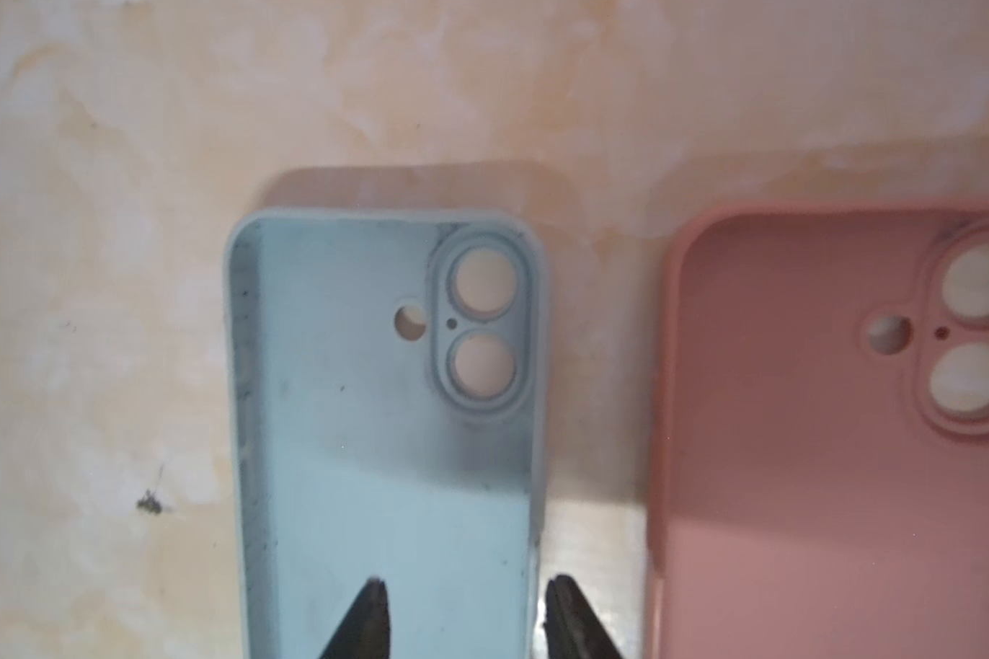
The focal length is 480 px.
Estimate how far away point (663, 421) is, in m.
0.10
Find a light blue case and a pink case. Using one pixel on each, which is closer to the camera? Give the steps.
Light blue case: at (393, 476), depth ~ 11.7 cm
Pink case: at (880, 476), depth ~ 9.6 cm
Depths: 9.6 < 11.7
Closer to the camera: pink case
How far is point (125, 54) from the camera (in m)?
0.12
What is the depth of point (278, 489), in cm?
12.4
